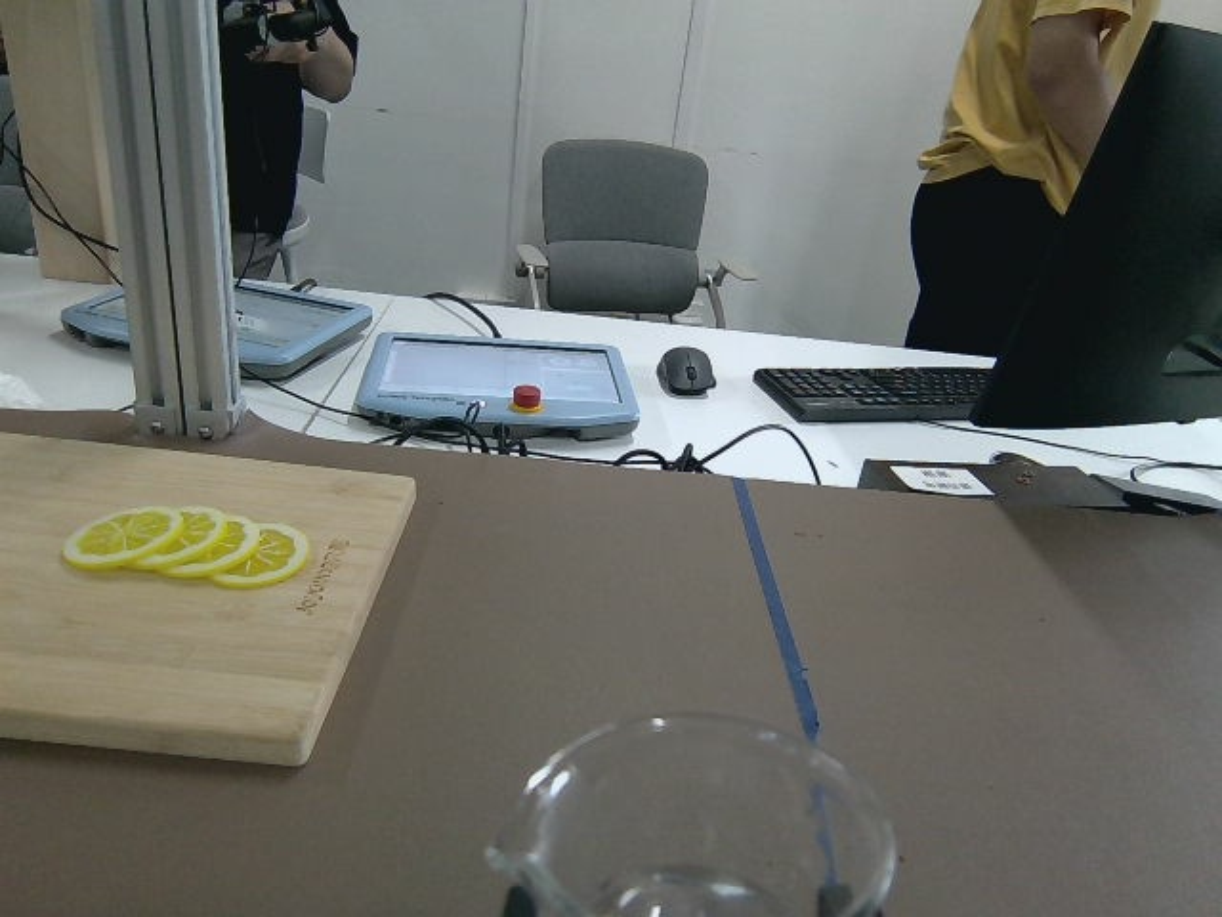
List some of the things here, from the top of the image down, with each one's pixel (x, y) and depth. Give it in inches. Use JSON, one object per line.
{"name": "gray office chair", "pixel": [623, 220], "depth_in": 89.2}
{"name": "black computer monitor", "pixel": [1121, 321], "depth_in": 28.5}
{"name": "black computer mouse", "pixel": [682, 371], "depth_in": 43.0}
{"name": "black keyboard", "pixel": [873, 394], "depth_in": 44.0}
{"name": "yellow lemon slice", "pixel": [203, 526], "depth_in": 19.1}
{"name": "yellow lemon slice", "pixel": [117, 539], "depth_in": 18.5}
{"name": "yellow lemon slice", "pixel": [239, 539], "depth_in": 19.0}
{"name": "yellow lemon slice", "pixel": [281, 551], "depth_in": 19.1}
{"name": "wooden cutting board", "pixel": [134, 661], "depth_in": 15.8}

